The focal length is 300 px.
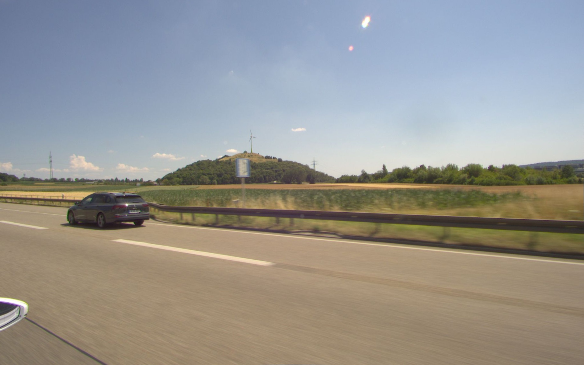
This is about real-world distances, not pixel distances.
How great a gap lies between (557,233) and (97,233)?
45.2ft

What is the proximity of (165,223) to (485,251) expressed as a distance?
508 inches

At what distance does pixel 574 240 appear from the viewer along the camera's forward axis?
7.79 meters

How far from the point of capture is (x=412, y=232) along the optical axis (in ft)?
30.7

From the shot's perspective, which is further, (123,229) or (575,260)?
(123,229)

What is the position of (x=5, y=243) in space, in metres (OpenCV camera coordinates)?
(-8.38, 1.55, 8.73)

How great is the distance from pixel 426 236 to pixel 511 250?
6.85 ft

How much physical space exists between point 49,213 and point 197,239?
16.9 meters

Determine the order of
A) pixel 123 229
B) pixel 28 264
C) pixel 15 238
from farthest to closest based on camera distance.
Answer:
1. pixel 123 229
2. pixel 15 238
3. pixel 28 264

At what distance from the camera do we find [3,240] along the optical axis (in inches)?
365

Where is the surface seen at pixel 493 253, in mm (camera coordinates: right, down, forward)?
(5032, 1570, 7458)

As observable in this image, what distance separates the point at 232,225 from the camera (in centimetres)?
1243

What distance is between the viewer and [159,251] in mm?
7539

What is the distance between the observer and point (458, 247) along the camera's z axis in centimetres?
791

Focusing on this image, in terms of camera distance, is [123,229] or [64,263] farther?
[123,229]

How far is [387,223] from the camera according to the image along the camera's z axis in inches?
361

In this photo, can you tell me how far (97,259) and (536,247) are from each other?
10424 mm

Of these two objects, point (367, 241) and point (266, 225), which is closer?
point (367, 241)

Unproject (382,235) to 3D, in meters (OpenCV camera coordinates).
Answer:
(2.82, 1.42, 9.33)

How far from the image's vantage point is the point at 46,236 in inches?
396

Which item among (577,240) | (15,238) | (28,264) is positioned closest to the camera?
(28,264)

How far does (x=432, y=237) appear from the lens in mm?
8749

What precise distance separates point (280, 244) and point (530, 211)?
8506mm
